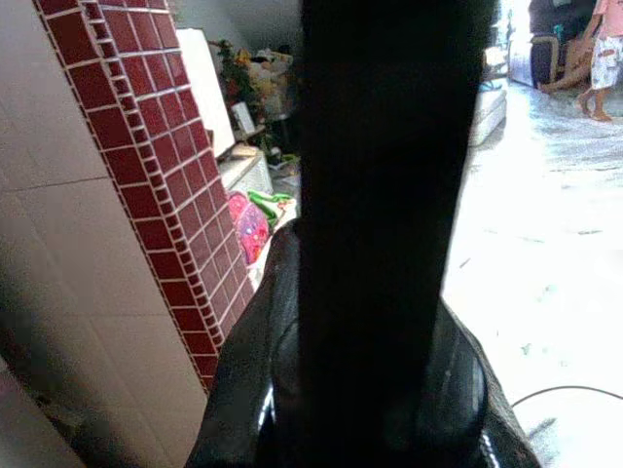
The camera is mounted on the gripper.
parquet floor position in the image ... can't see any parquet floor
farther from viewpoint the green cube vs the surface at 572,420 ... no green cube in this image
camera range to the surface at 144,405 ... 79.1 centimetres
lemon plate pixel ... can't see any lemon plate
